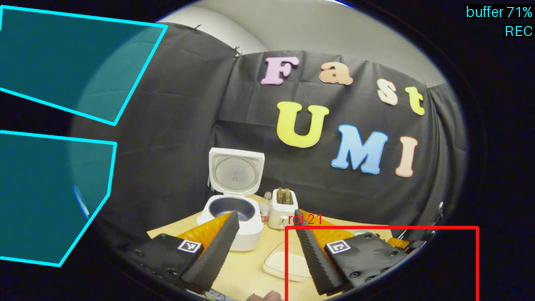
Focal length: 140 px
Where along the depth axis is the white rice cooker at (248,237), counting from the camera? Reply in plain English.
It's roughly 38.4 centimeters from the lens.
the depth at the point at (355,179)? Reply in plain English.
About 76.1 centimeters from the camera.
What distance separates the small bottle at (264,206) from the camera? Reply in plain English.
Close to 64.4 centimeters.
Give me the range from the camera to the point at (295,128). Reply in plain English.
Approximately 90.1 centimeters.
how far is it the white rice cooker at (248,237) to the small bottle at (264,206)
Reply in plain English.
I get 26.7 centimeters.
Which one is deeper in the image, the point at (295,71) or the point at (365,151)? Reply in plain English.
It would be the point at (295,71).
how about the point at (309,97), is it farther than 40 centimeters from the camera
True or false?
True
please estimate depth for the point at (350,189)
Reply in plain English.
Estimated at 78.1 centimeters.
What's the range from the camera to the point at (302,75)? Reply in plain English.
Around 84.0 centimeters.
